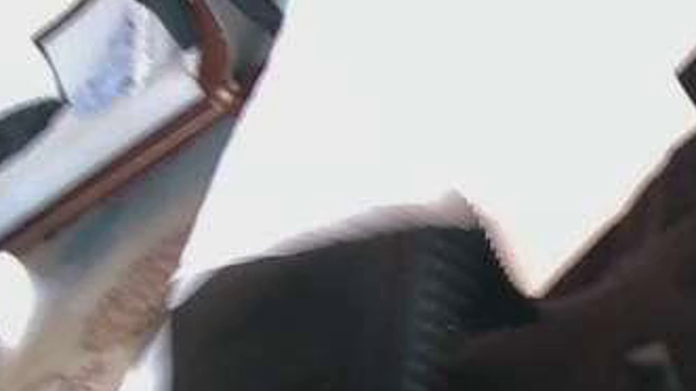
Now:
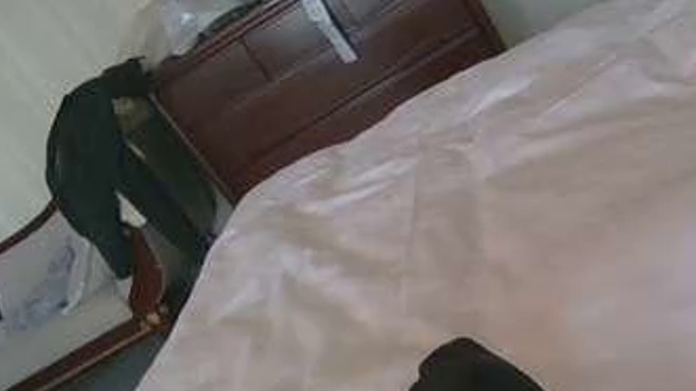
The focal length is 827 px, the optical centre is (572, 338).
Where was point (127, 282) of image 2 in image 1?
[193, 55]
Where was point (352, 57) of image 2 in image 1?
out of view
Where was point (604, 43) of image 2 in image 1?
out of view
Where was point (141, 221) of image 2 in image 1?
out of view
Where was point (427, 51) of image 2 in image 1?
out of view
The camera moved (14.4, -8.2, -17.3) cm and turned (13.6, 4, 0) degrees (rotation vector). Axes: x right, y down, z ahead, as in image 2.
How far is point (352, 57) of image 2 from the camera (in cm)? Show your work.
Same point in image 1: out of view, so can't triangulate
Depth by eye ~ 280.6 cm
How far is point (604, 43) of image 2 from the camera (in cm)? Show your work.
Same point in image 1: out of view, so can't triangulate
Depth by eye ~ 124.7 cm
